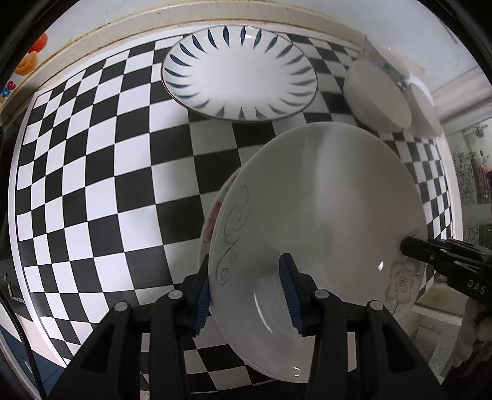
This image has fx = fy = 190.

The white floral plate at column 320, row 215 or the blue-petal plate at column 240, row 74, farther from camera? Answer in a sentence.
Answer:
Of the white floral plate at column 320, row 215 and the blue-petal plate at column 240, row 74, the one with the larger depth is the blue-petal plate.
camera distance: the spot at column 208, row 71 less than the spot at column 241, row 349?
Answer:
no
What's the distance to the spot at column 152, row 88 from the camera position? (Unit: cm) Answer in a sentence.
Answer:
The camera is separated from the spot at column 152, row 88 by 16.6 centimeters.
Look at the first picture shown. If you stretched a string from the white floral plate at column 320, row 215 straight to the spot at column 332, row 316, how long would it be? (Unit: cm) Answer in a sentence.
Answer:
As the crow flies, the white floral plate at column 320, row 215 to the spot at column 332, row 316 is 8.4 centimeters.
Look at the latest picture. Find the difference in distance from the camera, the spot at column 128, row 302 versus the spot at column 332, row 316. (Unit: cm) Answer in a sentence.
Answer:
Seen from the camera, the spot at column 128, row 302 lies further off than the spot at column 332, row 316 by about 8.5 centimeters.
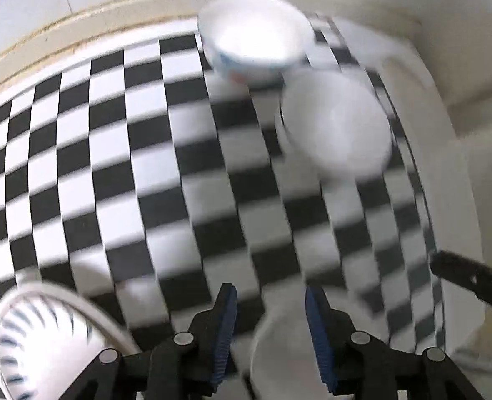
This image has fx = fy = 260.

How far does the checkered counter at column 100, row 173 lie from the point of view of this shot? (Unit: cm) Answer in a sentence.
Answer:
Measured from the camera, the checkered counter at column 100, row 173 is 21.3 centimeters away.
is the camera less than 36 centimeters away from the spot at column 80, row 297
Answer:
yes
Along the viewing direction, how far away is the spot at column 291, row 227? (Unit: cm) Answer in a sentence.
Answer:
The range from the camera to the spot at column 291, row 227 is 23.3 centimeters.
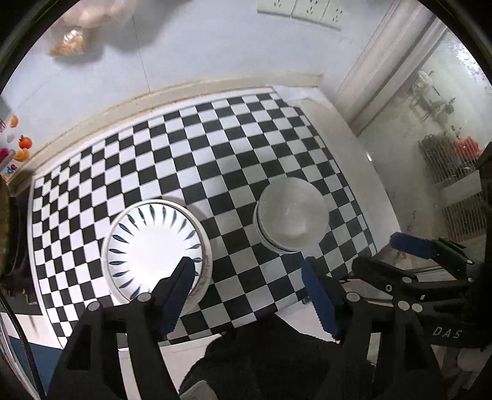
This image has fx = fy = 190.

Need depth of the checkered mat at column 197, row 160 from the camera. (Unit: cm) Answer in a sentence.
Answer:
Looking through the camera, the checkered mat at column 197, row 160 is about 37.2 centimeters away.
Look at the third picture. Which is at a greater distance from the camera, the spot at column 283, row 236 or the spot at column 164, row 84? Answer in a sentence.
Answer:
Between the spot at column 283, row 236 and the spot at column 164, row 84, the greater distance from the camera belongs to the spot at column 164, row 84.
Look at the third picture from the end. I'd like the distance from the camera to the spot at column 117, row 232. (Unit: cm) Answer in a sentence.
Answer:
Relative to the camera, the spot at column 117, row 232 sits at a depth of 14.9 centimeters.
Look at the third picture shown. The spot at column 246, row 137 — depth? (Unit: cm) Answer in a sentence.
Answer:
The spot at column 246, row 137 lies at roughly 40.6 centimeters from the camera.
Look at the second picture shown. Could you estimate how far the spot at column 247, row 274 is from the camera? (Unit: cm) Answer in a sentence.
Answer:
The spot at column 247, row 274 is at a depth of 21.9 centimeters.
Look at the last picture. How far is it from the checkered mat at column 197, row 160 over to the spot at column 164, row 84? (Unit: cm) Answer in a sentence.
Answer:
In the real scene, the checkered mat at column 197, row 160 and the spot at column 164, row 84 are separated by 23.7 centimeters, point to point.
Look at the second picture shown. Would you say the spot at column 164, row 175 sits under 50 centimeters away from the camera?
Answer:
yes
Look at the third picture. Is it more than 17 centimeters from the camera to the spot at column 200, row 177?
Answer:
yes
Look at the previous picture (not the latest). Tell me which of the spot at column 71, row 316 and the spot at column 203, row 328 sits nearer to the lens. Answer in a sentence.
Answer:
Measured from the camera, the closer of the spot at column 71, row 316 and the spot at column 203, row 328 is the spot at column 203, row 328.
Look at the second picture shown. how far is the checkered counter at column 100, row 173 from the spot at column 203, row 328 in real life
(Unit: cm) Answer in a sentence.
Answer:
The spot at column 203, row 328 and the checkered counter at column 100, row 173 sit about 19.3 centimeters from each other.
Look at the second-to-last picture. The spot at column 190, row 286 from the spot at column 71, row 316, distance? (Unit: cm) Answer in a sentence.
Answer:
The direct distance between the spot at column 190, row 286 and the spot at column 71, row 316 works out to 11.2 centimeters.
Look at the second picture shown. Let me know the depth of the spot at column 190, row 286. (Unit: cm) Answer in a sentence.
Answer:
Relative to the camera, the spot at column 190, row 286 sits at a depth of 20.9 centimeters.
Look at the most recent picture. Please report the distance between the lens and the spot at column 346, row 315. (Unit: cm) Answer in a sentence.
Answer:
Relative to the camera, the spot at column 346, row 315 sits at a depth of 6.3 centimeters.
